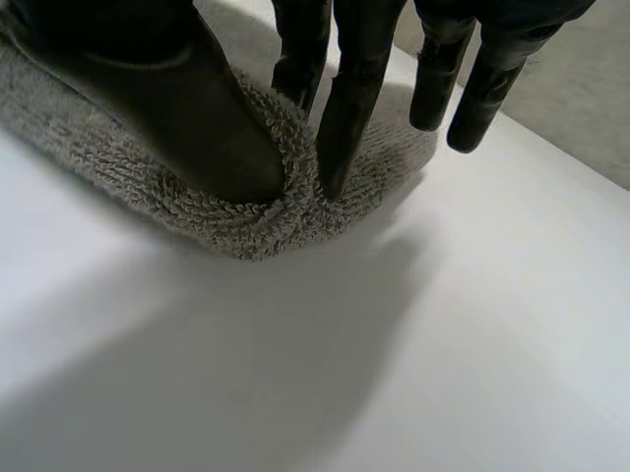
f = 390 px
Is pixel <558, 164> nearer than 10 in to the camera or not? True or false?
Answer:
false
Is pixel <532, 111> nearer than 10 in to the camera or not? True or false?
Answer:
false
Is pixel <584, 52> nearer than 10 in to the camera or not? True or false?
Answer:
false
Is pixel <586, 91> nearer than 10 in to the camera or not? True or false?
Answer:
false
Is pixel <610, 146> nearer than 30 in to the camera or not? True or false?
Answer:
true
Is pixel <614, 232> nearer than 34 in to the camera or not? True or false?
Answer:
true
